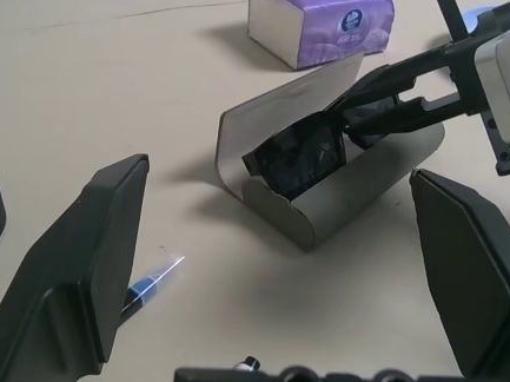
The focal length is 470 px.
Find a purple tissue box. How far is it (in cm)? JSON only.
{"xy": [316, 22], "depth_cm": 42.7}
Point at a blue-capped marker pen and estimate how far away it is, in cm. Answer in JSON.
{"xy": [143, 290], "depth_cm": 24.1}
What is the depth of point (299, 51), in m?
0.44
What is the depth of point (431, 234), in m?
0.12
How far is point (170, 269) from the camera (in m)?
0.26
